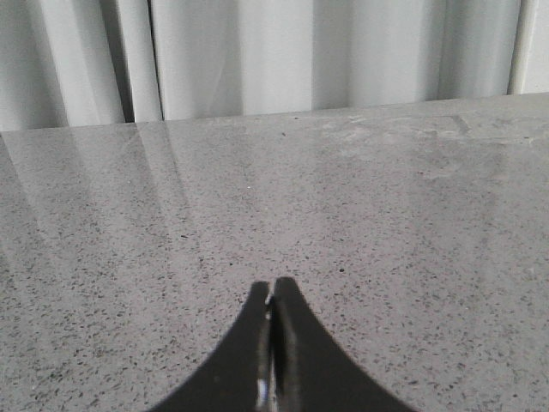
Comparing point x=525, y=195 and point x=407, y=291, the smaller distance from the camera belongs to point x=407, y=291.
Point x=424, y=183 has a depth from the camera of 38.5 centimetres.
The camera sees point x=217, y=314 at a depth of 24.3 centimetres.
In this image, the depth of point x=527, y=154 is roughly 42.6 centimetres.
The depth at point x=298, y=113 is 63.7 centimetres.
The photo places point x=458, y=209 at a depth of 33.5 centimetres.
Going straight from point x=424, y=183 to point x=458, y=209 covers 5.5 centimetres.
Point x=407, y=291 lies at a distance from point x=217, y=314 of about 11.2 centimetres.
